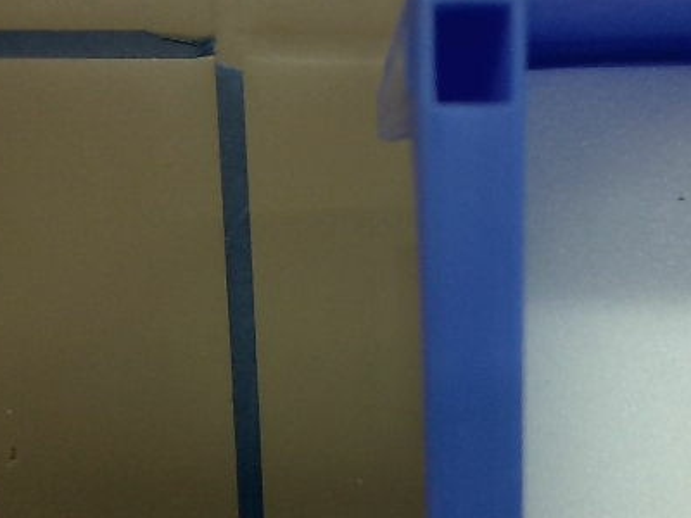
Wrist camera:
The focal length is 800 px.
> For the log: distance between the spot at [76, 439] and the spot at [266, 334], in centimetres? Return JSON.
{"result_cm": 9.0}
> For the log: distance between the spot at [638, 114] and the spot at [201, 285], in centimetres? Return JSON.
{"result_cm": 17.5}
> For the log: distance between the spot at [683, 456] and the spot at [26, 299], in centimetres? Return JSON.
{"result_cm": 26.2}
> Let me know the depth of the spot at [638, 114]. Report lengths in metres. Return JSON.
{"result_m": 0.272}
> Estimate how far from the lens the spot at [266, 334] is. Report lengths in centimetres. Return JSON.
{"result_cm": 31.9}
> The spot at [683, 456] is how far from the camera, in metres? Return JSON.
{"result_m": 0.288}
